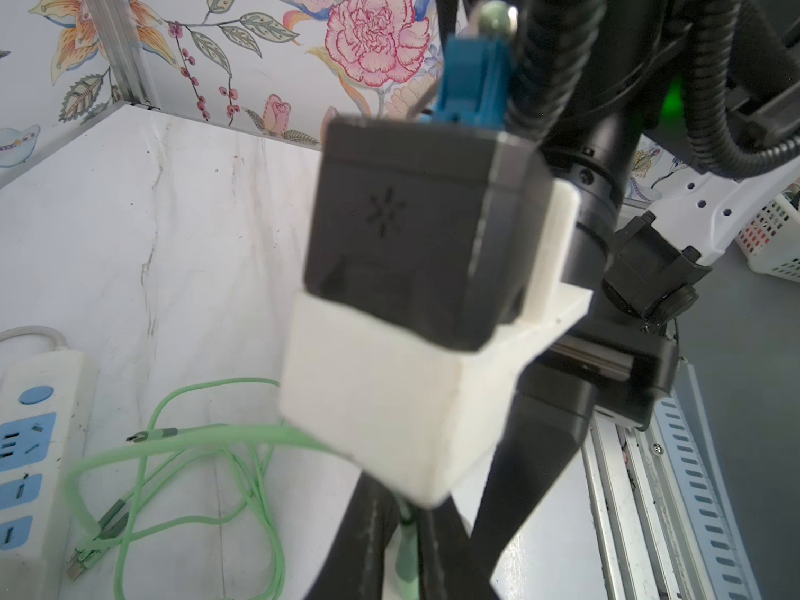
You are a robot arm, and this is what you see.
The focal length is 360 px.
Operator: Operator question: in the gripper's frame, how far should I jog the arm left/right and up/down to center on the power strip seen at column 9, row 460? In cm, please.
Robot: The gripper should go 27.0 centimeters to the left and 13.0 centimeters down.
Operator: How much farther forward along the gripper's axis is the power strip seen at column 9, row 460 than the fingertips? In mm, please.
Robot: 102 millimeters ahead.
